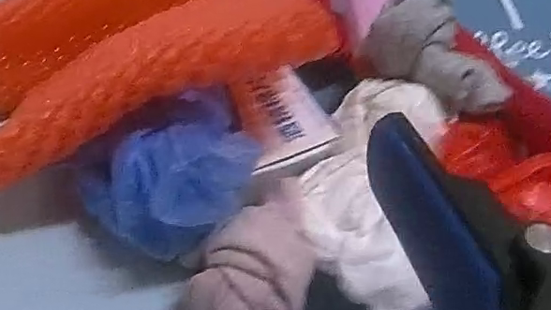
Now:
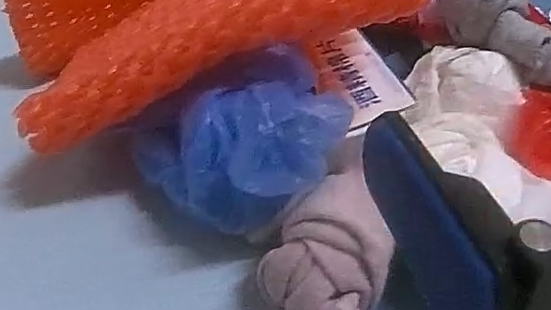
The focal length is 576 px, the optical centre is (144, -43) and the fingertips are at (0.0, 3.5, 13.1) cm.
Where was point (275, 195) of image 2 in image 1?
[196, 225]
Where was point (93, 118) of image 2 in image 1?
[32, 158]
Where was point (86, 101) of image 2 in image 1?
[24, 143]
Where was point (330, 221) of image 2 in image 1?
[243, 249]
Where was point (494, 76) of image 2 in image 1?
[417, 108]
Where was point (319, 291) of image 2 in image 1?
out of view
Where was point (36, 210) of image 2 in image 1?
out of view
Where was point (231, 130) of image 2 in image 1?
[152, 168]
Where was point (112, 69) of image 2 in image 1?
[46, 114]
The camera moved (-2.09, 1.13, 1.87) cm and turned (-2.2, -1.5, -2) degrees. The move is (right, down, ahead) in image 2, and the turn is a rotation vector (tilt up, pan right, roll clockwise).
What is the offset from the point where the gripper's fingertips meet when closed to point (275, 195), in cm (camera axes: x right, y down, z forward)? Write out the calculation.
Match in image 1: (196, 225)
Lens distortion: too large to triangulate
Depth ≈ 15.4 cm
Right of the camera ≈ 3.8 cm
Down from the camera ≈ 6.9 cm
From the fingertips = (right, down, depth) − fingertips = (3.8, 6.9, 15.4) − (0.0, 3.5, 13.1) = (3.8, 3.4, 2.3) cm
Would closing now pinch that exact spot? no
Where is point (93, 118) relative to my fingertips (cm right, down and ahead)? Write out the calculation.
Match in image 1: (32, 158)
Lens distortion: too large to triangulate
Depth ≈ 17.8 cm
Right of the camera = (x − centre x) × depth / focal length = (93 − 144) × 17.8 / 576 = -1.6 cm
Down from the camera = (y − centre y) × depth / focal length = (118 − (-43)) × 17.8 / 576 = 5.0 cm
From the fingertips = (right, down, depth) − fingertips = (-1.6, 5.0, 17.8) − (0.0, 3.5, 13.1) = (-1.6, 1.5, 4.7) cm
Would closing now pinch that exact spot? no
